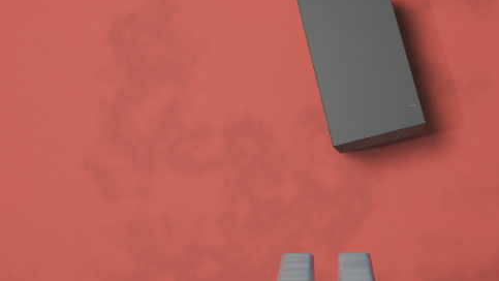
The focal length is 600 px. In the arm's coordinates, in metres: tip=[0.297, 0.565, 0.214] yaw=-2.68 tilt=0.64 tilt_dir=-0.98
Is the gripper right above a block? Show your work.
Block: pixel (360, 59)
Where the gripper would land if it went straight down: (356, 229)
Offset right in the image ≈ 0.005 m
Offset up in the image ≈ 0.068 m
Image right, in the arm's axes = (cos(yaw), sin(yaw)) = (cos(-2.68), sin(-2.68)) = (-0.895, -0.445)
Image up, in the arm's axes = (-sin(yaw), cos(yaw)) = (0.445, -0.895)
Move = offset right × image right + offset up × image up = 0.005 × (-0.895, -0.445) + 0.068 × (0.445, -0.895) = (0.026, -0.063) m
Goal = tip + move = (0.297, 0.565) + (0.026, -0.063) = (0.323, 0.502) m
Distance to move = √(0.026² + (-0.063)²) = 0.068 m
Lined up (within 0.02 m)? 0.068 ≥ 0.02, so no
